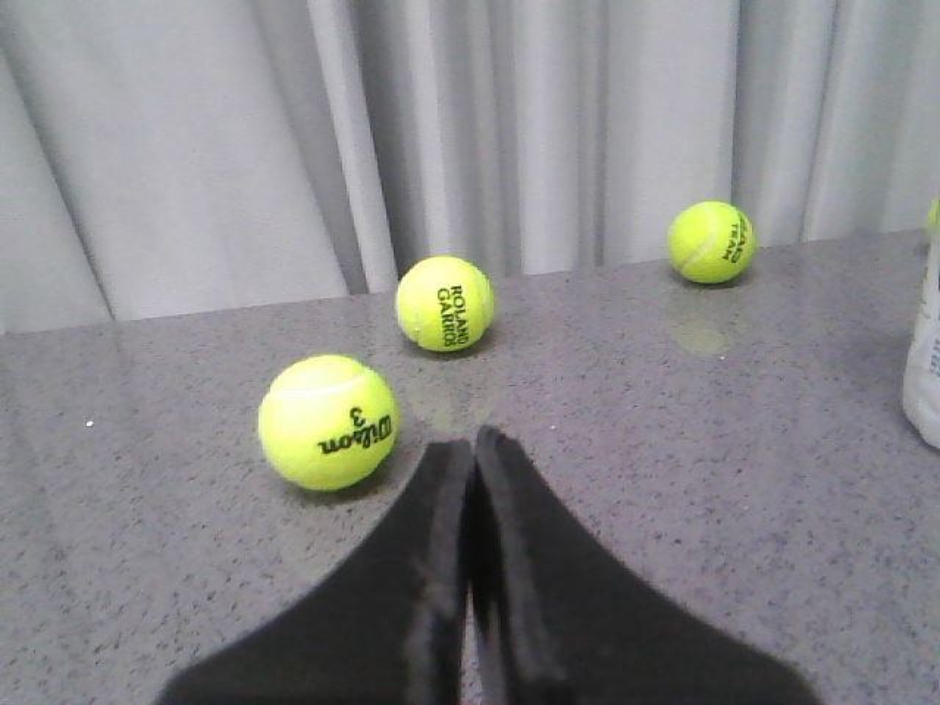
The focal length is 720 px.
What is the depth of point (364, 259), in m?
0.63
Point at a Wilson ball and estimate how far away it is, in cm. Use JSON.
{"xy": [328, 411], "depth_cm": 33.8}
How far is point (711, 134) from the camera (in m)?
0.62
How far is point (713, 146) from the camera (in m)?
0.63
